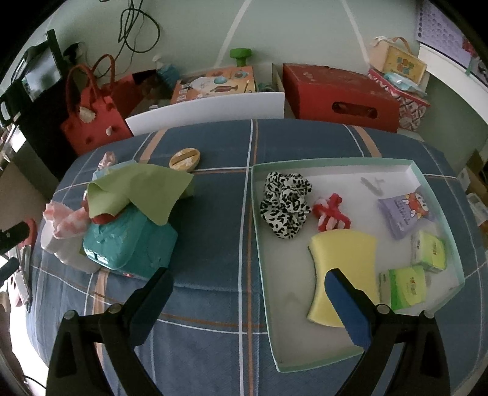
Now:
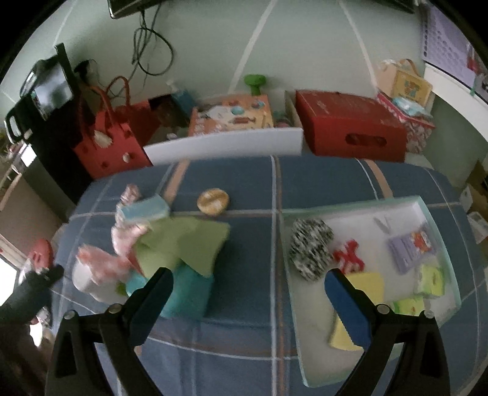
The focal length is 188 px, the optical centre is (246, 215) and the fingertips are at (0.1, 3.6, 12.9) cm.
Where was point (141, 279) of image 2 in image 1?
[96, 230]
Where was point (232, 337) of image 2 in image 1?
[195, 305]
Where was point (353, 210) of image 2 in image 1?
[336, 166]
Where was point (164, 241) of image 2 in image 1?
[117, 182]
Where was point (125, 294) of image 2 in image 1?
[84, 252]
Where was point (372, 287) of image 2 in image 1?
[361, 251]
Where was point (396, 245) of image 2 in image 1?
[389, 207]
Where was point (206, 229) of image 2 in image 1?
[166, 176]
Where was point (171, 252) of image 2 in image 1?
[120, 191]
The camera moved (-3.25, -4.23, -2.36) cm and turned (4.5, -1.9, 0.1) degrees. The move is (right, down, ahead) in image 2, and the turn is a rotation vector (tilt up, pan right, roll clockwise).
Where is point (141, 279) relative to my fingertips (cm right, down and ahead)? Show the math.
Same point in image 1: (96, 230)
Lens distortion: too large to triangulate
Depth by eye ≈ 16.8 cm
Right of the camera ≈ -11.1 cm
Down from the camera ≈ 6.8 cm
From the fingertips = (right, down, depth) - fingertips = (-11.1, 6.8, 16.8) - (0.1, 3.6, 12.9) = (-11.2, 3.2, 3.9) cm
If I closed now, would that point be between the fingertips? no
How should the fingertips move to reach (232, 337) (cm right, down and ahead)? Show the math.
Same point in image 1: (195, 305)
Lens distortion: too large to triangulate
Depth by eye ≈ 19.6 cm
Right of the camera ≈ -1.8 cm
Down from the camera ≈ 15.2 cm
From the fingertips = (right, down, depth) - fingertips = (-1.8, 15.2, 19.6) - (0.1, 3.6, 12.9) = (-1.9, 11.6, 6.7) cm
If I closed now, would that point be between the fingertips? no
